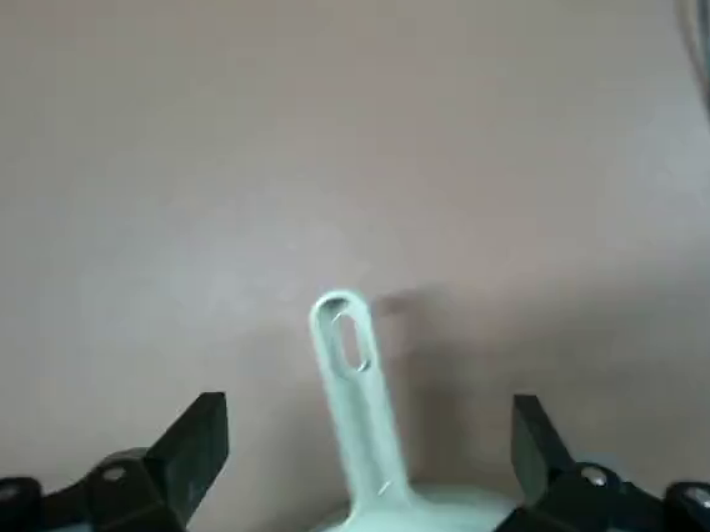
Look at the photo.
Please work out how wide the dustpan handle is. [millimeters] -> 35
